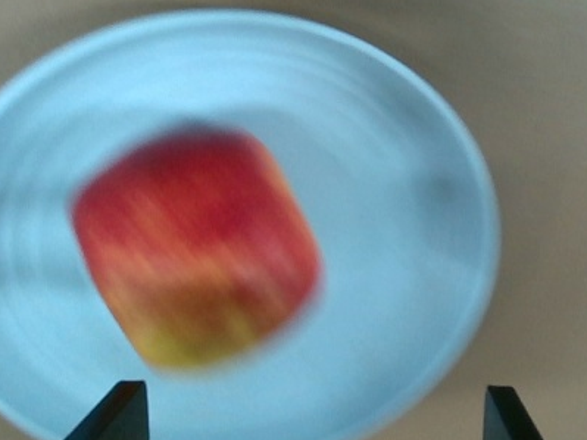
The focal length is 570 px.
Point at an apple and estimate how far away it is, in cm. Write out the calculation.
Position in the image: (196, 240)
Edge pixels: (147, 143), (246, 347)
Apparent size = √((246 - 147)² + (347 - 143)²) = 227 px
Physical size ≈ 8.3 cm
Depth = focal length × physical size / apparent size = 570 × 8.3 / 227 = 20.8 cm
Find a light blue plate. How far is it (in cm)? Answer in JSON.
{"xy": [383, 164], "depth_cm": 22.1}
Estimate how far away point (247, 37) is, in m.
0.18
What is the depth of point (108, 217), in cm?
19.1
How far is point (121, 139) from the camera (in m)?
0.19
